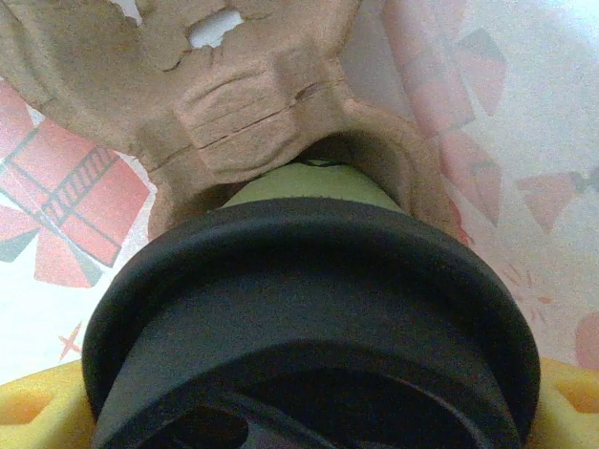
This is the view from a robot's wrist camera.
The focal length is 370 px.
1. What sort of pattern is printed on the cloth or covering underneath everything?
It has reddish windmill shapes printed on a pale background.
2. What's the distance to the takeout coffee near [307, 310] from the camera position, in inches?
2.1
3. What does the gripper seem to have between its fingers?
a green cup with a black lid
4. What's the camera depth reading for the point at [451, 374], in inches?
2.0
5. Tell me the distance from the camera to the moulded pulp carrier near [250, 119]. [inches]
4.6
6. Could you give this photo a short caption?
A black-lidded green cup beside a brown moulded pulp carrier, seen from a gripper's camera.
